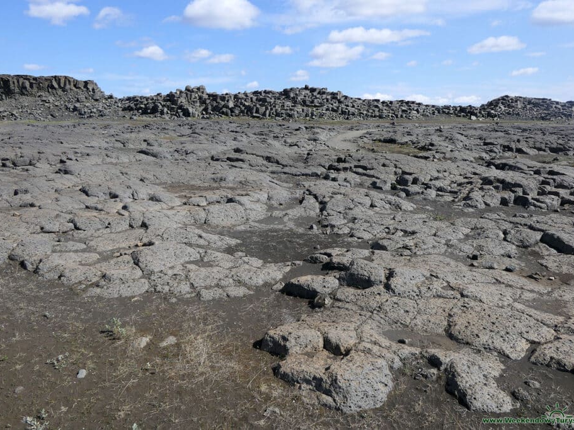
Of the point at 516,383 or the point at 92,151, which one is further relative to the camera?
the point at 92,151

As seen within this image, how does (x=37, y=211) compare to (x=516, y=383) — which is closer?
(x=516, y=383)

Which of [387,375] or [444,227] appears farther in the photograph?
[444,227]

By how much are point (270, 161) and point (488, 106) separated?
65087 millimetres

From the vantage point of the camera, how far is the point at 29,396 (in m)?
3.64

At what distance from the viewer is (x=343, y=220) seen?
29.6 feet

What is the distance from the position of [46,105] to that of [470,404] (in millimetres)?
56407

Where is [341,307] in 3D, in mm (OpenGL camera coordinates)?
(699, -1182, -5170)

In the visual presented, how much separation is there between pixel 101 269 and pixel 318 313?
11.1 ft

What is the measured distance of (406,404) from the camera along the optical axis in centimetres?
367

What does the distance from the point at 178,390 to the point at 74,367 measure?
1162 millimetres

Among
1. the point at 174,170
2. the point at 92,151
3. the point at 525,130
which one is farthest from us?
the point at 525,130

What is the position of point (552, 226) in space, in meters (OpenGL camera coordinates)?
(5.66, -0.24, -8.71)

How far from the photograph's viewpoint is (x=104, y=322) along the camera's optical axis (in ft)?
15.8

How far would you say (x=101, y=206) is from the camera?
867 centimetres

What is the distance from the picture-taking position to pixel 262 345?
441cm

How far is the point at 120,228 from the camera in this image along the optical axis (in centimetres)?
767

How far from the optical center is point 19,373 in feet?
12.9

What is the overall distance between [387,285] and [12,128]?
28.8 meters

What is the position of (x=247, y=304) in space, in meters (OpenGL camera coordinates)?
(-0.53, -1.19, -5.36)

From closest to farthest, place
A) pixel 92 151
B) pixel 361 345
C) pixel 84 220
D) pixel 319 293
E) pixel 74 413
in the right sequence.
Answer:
pixel 74 413
pixel 361 345
pixel 319 293
pixel 84 220
pixel 92 151

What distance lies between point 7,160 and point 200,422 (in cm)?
1256

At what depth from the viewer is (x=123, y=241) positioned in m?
7.12
